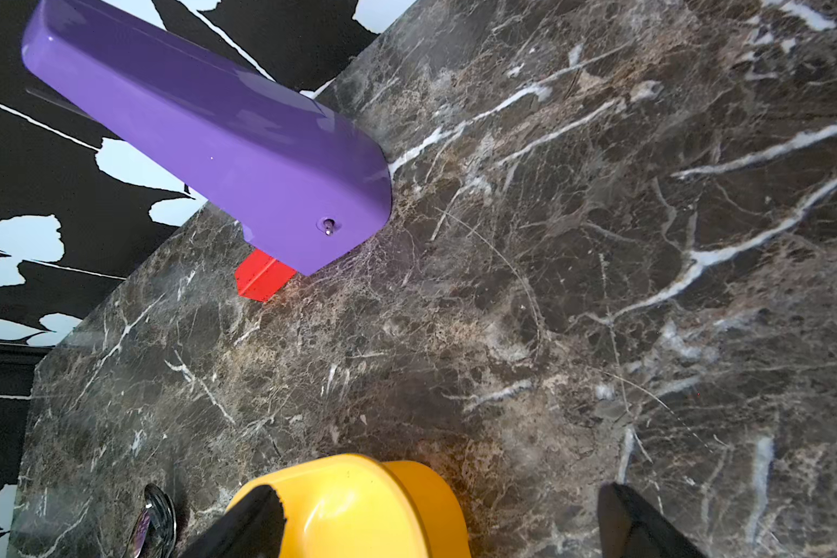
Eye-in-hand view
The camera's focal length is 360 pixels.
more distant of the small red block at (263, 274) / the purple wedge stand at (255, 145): the small red block
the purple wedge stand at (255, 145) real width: 78 millimetres
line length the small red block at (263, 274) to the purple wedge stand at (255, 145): 140 millimetres
